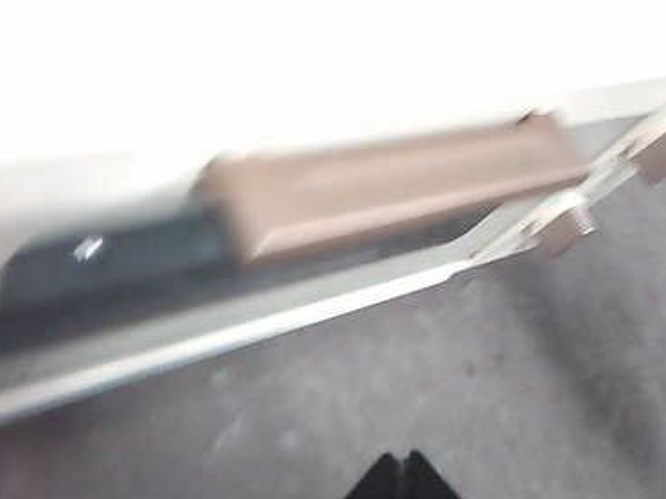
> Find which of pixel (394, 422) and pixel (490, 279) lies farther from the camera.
pixel (490, 279)
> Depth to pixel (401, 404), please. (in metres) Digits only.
0.430
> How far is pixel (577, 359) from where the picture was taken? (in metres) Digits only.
0.505
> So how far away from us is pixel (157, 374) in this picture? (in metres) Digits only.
0.380
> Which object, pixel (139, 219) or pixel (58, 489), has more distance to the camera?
pixel (58, 489)
